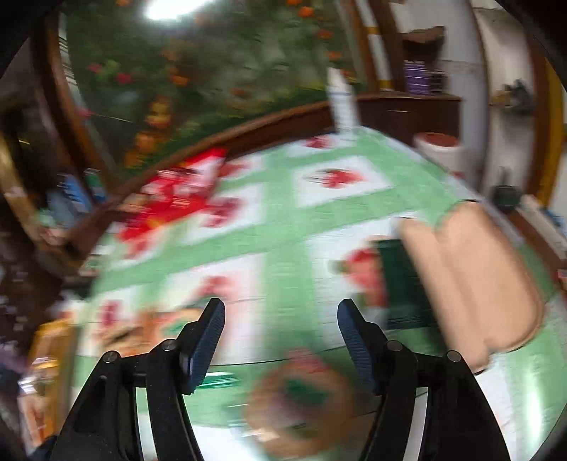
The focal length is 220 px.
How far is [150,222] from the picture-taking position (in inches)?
15.85

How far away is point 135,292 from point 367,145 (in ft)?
1.677

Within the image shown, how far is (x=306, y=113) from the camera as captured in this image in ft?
3.352

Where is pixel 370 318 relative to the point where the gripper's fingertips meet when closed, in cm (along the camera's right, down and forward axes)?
(7.4, 2.5, 3.4)

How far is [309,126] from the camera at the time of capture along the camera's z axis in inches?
42.09

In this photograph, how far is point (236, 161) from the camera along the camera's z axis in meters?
0.535

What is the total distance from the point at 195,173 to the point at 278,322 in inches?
17.69

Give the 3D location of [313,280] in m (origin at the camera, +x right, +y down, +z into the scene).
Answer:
(0.033, 0.035, 0.211)

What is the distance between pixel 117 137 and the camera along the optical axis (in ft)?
3.247

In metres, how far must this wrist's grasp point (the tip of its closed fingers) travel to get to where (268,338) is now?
0.069

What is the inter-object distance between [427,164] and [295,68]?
1105 mm

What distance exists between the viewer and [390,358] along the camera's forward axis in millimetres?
68

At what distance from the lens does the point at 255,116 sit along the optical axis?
1063mm

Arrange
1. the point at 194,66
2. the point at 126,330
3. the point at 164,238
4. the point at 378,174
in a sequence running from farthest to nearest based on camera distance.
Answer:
the point at 194,66 > the point at 164,238 > the point at 378,174 > the point at 126,330

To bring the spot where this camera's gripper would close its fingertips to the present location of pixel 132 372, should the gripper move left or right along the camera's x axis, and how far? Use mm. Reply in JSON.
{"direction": "left", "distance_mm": 57}

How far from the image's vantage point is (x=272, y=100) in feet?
3.355

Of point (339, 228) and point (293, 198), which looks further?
point (293, 198)

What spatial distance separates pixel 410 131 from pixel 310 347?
1.366 m

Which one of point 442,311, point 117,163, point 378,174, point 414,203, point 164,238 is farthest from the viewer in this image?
point 117,163

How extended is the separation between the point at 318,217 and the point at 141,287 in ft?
0.944

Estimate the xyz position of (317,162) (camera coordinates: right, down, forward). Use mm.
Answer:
(72, -159, 394)

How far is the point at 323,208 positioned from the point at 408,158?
0.621 ft

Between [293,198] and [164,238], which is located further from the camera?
[164,238]

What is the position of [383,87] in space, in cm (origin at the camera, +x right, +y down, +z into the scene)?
(61.8, -93.8, 93.5)

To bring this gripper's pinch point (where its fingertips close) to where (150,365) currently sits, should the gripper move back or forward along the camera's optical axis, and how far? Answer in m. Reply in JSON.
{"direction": "back", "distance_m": 0.070}

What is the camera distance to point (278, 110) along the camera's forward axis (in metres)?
1.044

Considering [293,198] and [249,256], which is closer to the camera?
[249,256]
